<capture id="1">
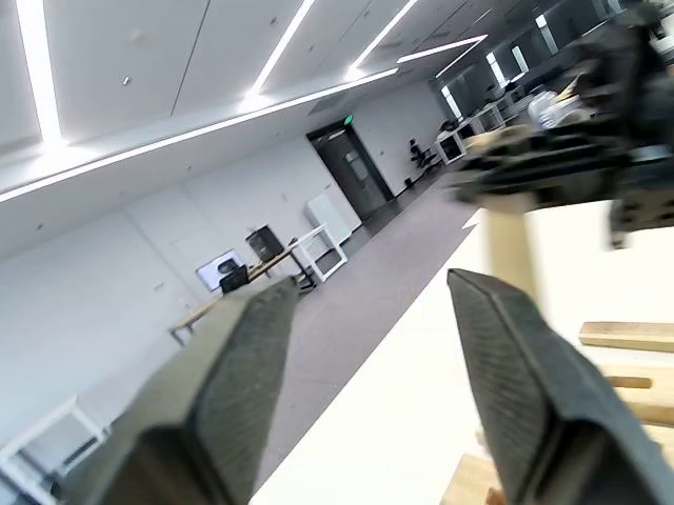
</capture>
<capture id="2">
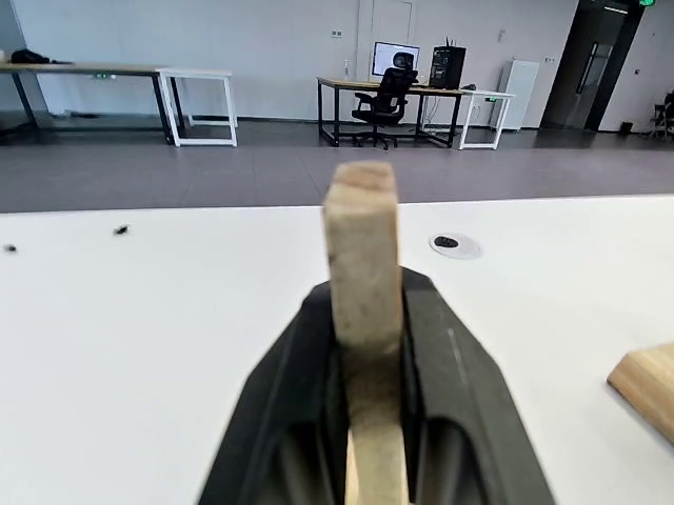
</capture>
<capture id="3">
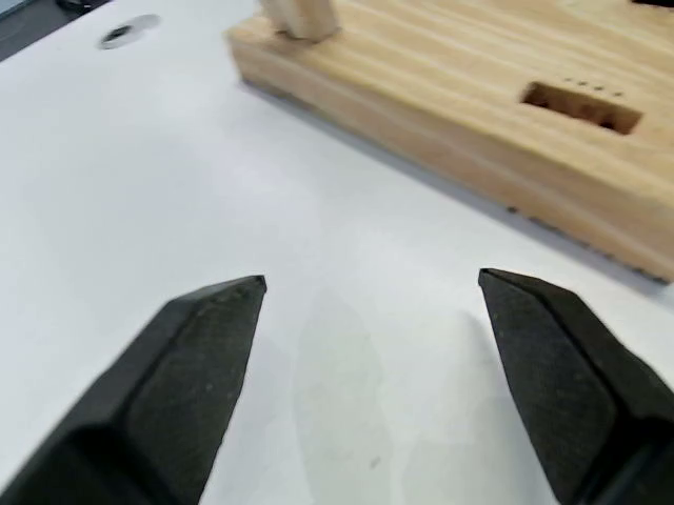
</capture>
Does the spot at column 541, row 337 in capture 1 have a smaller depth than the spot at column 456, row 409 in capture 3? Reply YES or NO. YES
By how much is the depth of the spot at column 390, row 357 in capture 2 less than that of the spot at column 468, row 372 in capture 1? 2.0 cm
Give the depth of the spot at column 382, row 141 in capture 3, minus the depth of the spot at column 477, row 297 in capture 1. 8.8 cm
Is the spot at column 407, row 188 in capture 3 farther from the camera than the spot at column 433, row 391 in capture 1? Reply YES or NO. NO
